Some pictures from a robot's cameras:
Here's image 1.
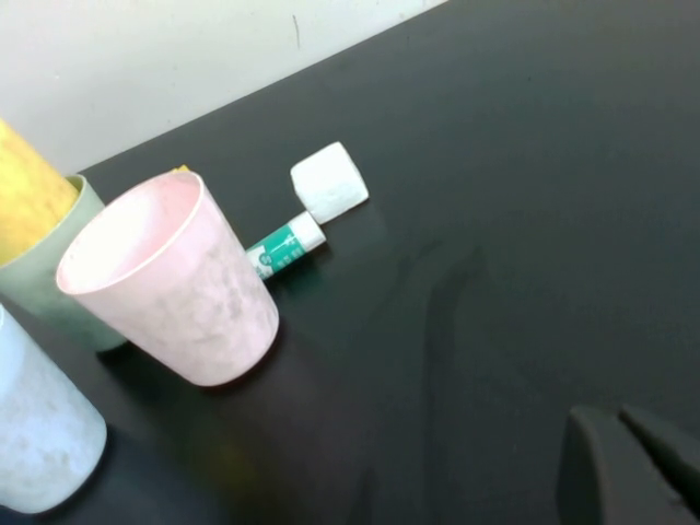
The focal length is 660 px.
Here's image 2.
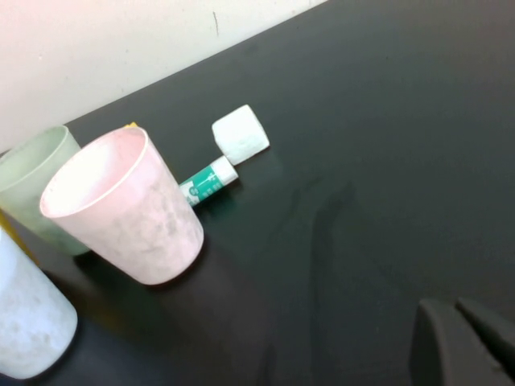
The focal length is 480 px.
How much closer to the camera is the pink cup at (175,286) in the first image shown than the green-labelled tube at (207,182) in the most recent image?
0.078 m.
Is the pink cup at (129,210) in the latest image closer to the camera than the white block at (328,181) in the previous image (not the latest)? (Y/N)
Y.
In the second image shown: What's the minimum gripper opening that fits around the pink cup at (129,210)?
Approximately 0.060 m.
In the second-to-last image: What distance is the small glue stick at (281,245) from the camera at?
Approximately 0.325 m.
